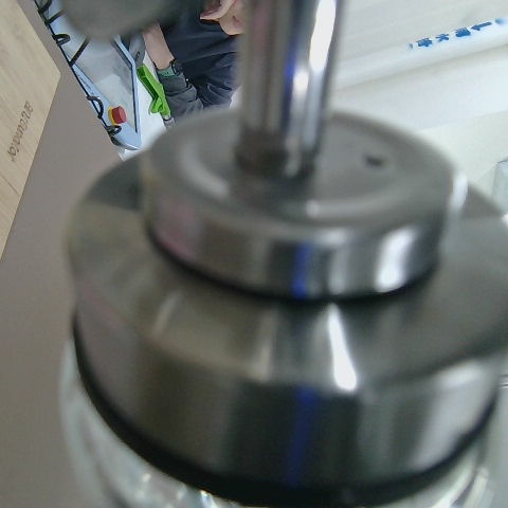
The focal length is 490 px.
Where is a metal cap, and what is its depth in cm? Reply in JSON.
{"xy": [351, 228], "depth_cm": 12.7}
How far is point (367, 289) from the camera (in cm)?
12.6
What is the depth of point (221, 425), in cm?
11.2
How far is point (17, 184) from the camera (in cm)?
38.4
